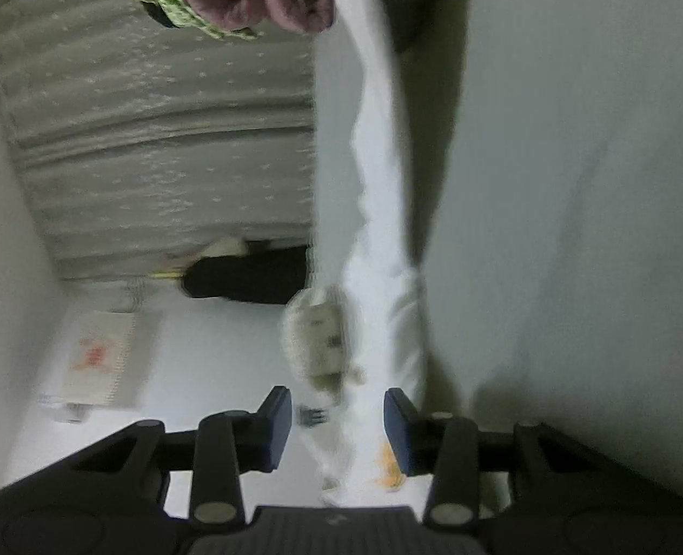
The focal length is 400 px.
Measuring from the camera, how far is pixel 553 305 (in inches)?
4.17

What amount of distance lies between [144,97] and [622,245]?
260.4 centimetres

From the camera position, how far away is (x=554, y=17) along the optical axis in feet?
0.274

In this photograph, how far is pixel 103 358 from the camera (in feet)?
7.620

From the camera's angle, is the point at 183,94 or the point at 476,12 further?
the point at 183,94

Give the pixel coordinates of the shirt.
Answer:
[380, 212]

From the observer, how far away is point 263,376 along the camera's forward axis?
2.425 metres

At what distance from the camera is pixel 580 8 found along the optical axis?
0.072 m

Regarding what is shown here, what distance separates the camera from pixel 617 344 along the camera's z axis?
0.077 metres

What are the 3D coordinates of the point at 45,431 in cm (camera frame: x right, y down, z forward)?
(-194.8, 98.6, 197.4)

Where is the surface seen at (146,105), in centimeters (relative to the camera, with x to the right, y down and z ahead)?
(-118.5, -107.4, 210.4)

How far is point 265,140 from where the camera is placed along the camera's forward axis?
2.362m

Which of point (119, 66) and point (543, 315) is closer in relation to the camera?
point (543, 315)

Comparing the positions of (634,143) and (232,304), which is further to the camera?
(232,304)

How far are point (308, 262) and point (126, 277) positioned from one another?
150.8 cm

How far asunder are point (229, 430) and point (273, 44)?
237.0cm

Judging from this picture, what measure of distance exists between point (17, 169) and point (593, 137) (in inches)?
128.84

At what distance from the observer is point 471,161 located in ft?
0.515
